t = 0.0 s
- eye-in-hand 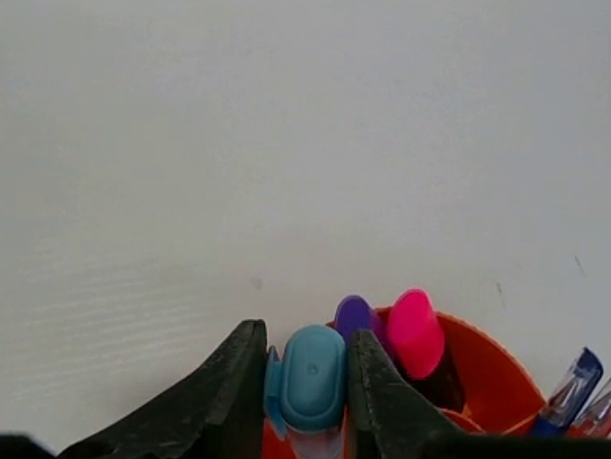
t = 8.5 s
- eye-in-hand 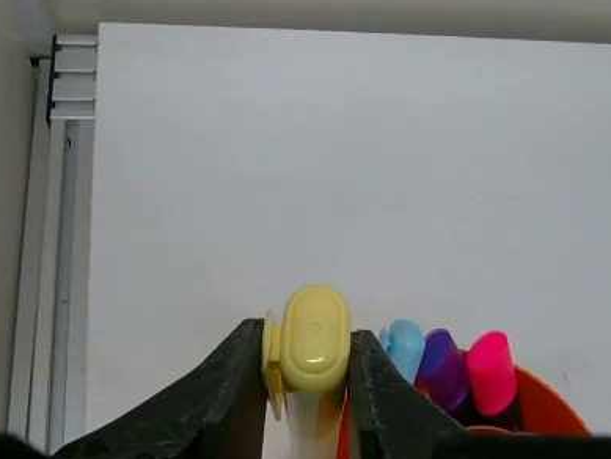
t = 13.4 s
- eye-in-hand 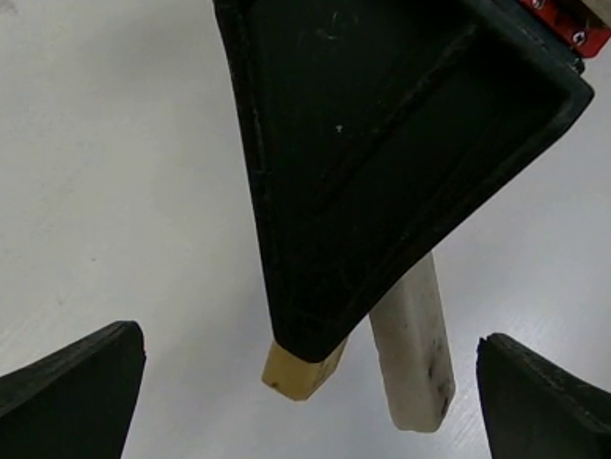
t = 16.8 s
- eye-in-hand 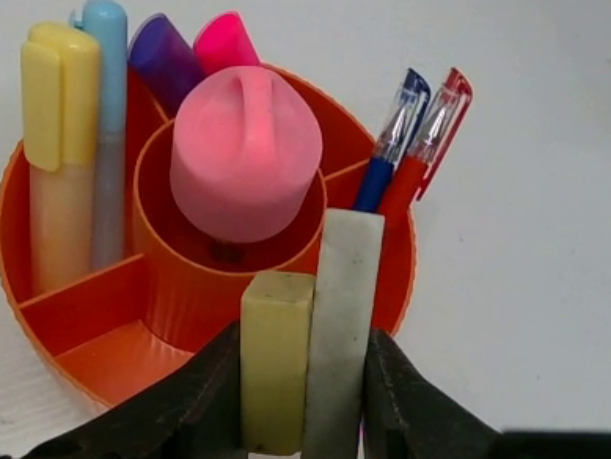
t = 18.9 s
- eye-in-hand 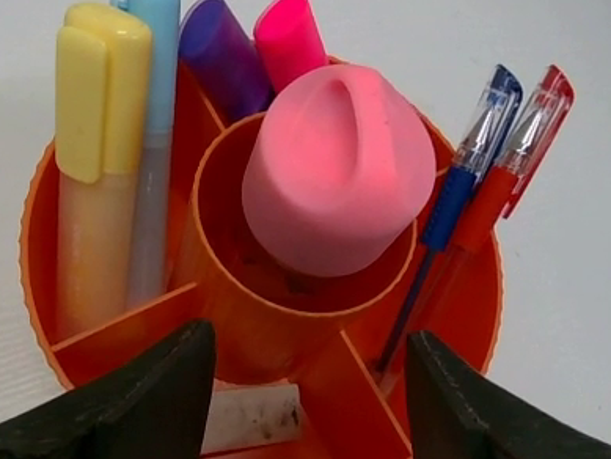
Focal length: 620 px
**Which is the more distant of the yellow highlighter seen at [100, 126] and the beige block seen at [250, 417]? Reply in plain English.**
From the camera's viewpoint, the farther of the yellow highlighter seen at [100, 126] and the beige block seen at [250, 417] is the beige block.

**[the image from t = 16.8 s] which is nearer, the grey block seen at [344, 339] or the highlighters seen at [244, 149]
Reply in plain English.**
Comparing the grey block seen at [344, 339] and the highlighters seen at [244, 149], the smaller distance from the camera belongs to the grey block.

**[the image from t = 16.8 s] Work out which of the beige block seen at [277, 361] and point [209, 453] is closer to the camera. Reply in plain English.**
In the depth comparison of the beige block seen at [277, 361] and point [209, 453], the closer one is point [209, 453].

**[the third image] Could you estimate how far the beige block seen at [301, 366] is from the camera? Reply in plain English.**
Seen from the camera, the beige block seen at [301, 366] lies at a depth of 14.3 cm.

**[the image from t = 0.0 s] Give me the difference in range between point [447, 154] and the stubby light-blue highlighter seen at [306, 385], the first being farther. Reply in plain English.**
Seen from the camera, point [447, 154] lies further off than the stubby light-blue highlighter seen at [306, 385] by about 27.7 cm.

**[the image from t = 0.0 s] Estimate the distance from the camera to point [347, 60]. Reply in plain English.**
Along the camera's viewing axis, point [347, 60] is 41.3 cm out.

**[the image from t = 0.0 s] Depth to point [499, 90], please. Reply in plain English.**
The depth of point [499, 90] is 43.3 cm.

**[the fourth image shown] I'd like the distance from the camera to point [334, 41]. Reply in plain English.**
Seen from the camera, point [334, 41] lies at a depth of 40.2 cm.

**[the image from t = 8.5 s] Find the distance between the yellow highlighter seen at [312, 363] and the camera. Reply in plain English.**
Seen from the camera, the yellow highlighter seen at [312, 363] lies at a depth of 12.3 cm.

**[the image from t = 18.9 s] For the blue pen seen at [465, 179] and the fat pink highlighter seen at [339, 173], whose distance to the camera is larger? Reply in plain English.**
In terms of distance to the camera, between the blue pen seen at [465, 179] and the fat pink highlighter seen at [339, 173] the larger belongs to the blue pen.

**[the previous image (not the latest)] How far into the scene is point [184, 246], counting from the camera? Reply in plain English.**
As far as I can tell, point [184, 246] is 19.7 cm from the camera.

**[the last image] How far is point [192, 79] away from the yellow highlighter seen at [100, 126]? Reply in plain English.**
Measured in 3D, the distance from point [192, 79] to the yellow highlighter seen at [100, 126] is 4.0 cm.

